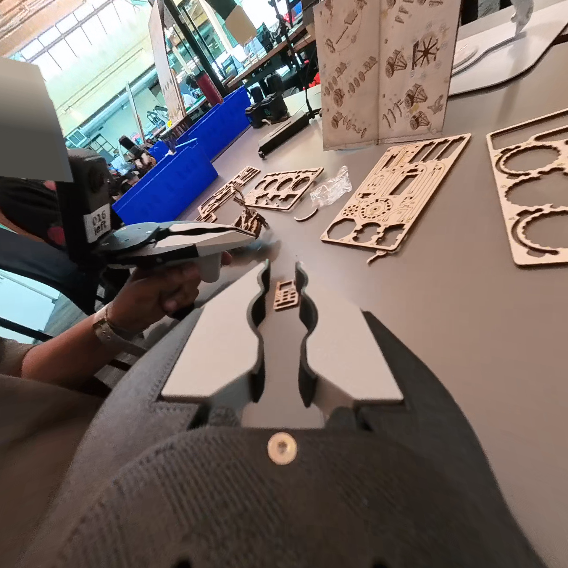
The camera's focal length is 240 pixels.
How far back from the lens is the spot at (48, 401) (inches)? Roughly is fine. Roughly 11 in from the viewpoint.
How far does the camera sit from the spot at (552, 437) (inches)? Roughly is fine. It's 4 in away.
I want to know how far the spot at (246, 143) is from the camera. Measure in inches. Roughly is fine. 29 in, roughly.
What's the camera's distance to the spot at (458, 126) (inches)? Roughly is fine. Estimated at 11 in.
Compute the depth of the spot at (565, 214) in camera coordinates. Measure in inches. Roughly is fine. Somewhere near 6 in.
